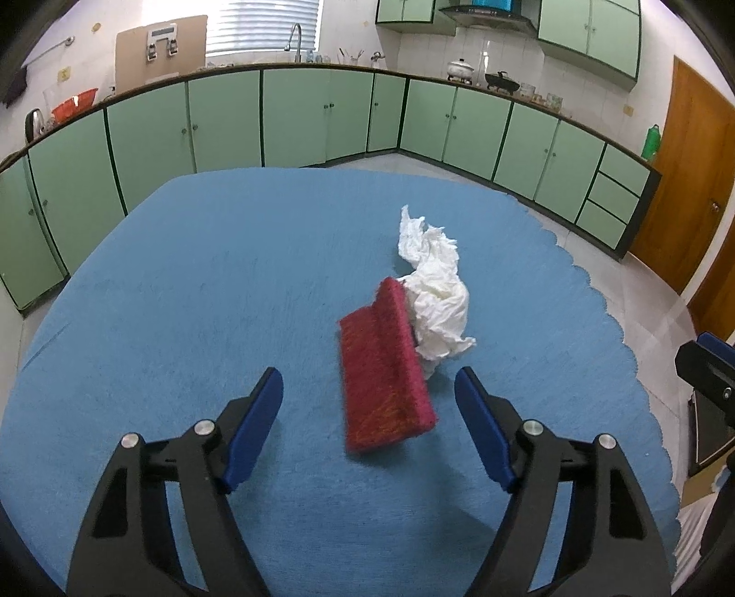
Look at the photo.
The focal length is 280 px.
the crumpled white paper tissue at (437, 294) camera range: 149 mm
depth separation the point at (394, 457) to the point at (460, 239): 148 mm
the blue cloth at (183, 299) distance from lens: 182 mm
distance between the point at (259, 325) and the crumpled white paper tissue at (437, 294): 112 mm
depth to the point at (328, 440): 126 mm
